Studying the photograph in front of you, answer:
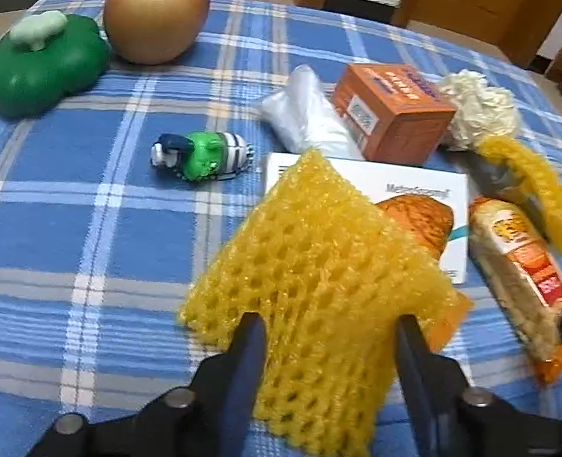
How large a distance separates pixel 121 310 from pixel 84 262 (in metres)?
0.027

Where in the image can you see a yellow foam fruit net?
[326,287]

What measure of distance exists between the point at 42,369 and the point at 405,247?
0.442 ft

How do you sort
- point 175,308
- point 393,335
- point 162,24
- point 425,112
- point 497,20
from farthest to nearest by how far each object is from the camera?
point 497,20 > point 162,24 > point 425,112 > point 175,308 > point 393,335

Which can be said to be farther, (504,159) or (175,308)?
(504,159)

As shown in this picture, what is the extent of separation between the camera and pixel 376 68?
187 millimetres

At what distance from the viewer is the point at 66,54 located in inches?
7.28

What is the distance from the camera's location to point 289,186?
0.127 meters

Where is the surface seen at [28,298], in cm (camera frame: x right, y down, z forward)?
(-10.1, 2.7, 12.8)

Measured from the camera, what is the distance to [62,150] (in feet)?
0.568

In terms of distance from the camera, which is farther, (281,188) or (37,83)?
(37,83)

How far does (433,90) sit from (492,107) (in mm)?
41

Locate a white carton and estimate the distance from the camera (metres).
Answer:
(402, 186), 0.146 metres

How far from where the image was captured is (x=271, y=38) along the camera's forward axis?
27.2 centimetres

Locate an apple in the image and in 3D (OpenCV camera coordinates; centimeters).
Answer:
[157, 12], at (-7.4, -12.1, 19.0)

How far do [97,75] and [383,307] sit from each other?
203 mm

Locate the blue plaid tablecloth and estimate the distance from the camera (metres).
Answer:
(23, 249), 0.139 metres

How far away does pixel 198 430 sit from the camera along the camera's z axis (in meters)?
0.072

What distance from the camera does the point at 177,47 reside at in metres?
0.215

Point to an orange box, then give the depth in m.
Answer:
(390, 110), 0.167 m

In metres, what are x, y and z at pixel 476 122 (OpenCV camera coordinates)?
(0.109, -0.061, 0.194)

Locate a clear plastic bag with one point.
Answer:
(307, 116)

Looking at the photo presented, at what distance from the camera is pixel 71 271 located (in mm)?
139
